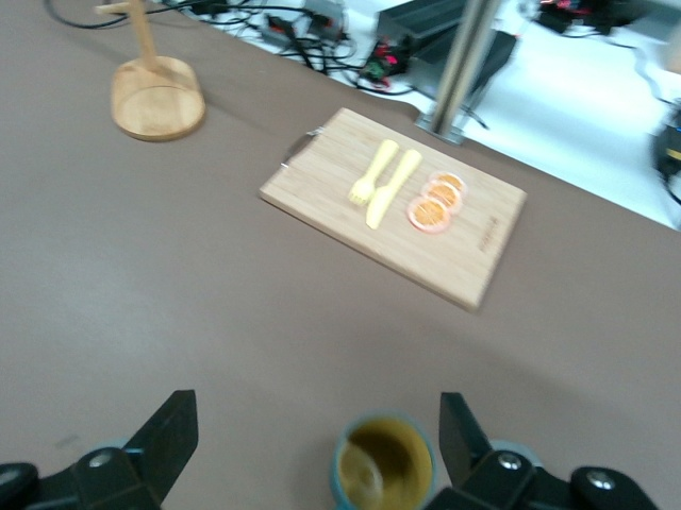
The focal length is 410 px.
> What's the image-vertical offset of the cup from the gripper's line in the wrist camera? Tell me briefly.
Around 13.6 cm down, I think.
> Please estimate how far the cup lies ahead of the gripper tips along its pointing axis. Tell me briefly.
19.5 cm more.
> For alignment with the cup, is a rightward move of the end effector required? Write 1 for yes and 0 for no.
1
